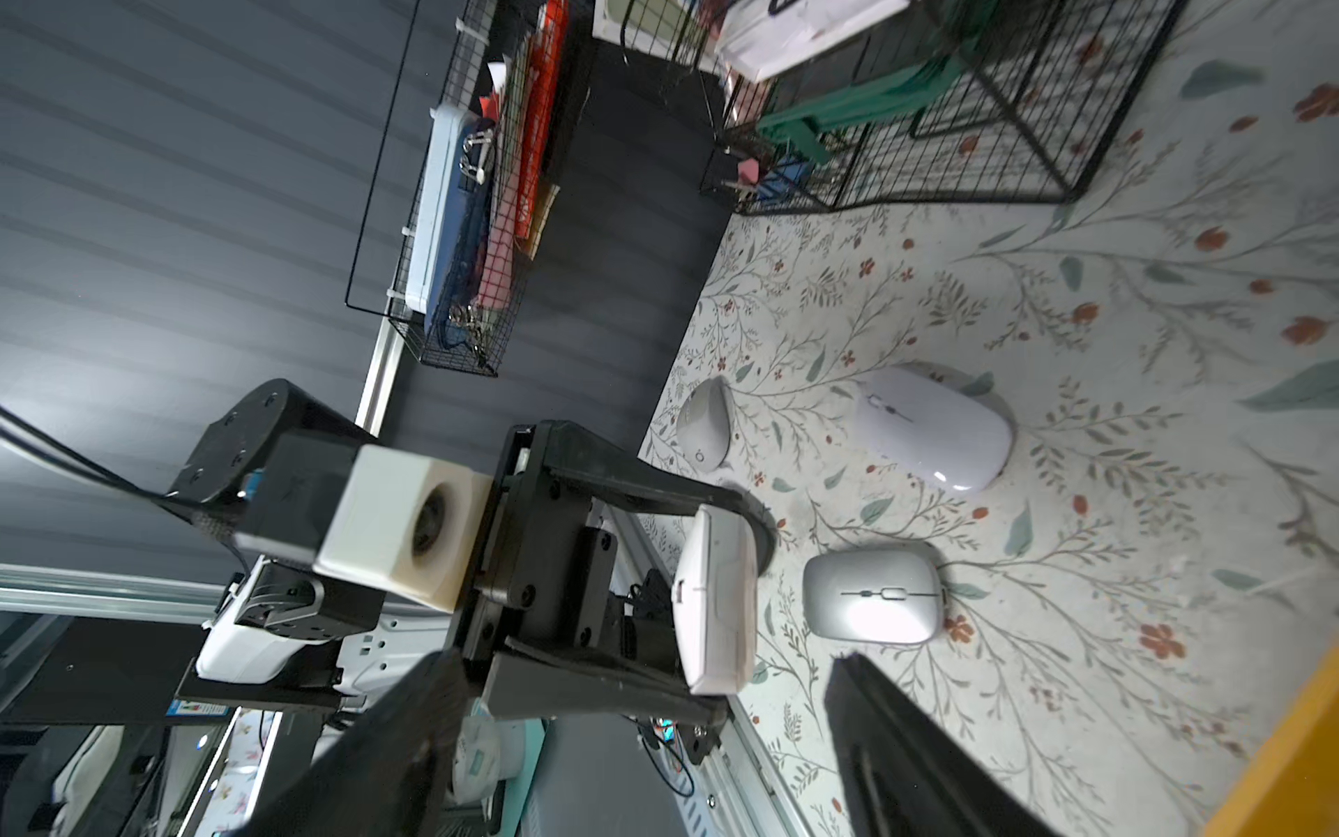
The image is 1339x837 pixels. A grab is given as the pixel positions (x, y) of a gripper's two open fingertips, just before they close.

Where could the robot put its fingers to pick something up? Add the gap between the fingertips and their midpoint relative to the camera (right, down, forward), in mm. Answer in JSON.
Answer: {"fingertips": [[865, 538], [874, 661]], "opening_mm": 77, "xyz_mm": [157, 124, 332]}

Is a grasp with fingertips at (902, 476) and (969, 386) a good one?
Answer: Yes

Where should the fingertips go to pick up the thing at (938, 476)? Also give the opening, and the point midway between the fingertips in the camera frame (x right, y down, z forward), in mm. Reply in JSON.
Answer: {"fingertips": [[898, 480], [958, 374]], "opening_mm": 78, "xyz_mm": [194, 12, 324]}

